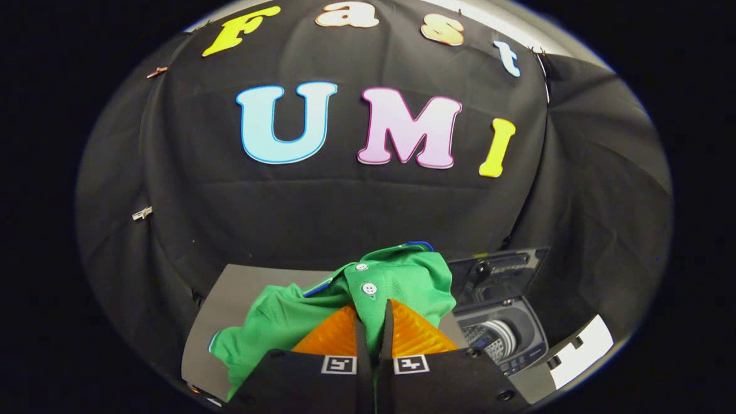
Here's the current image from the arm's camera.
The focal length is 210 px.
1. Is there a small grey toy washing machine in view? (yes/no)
yes
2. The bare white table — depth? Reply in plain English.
This photo doesn't show any bare white table.
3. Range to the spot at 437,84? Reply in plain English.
Maybe 22.8 inches.
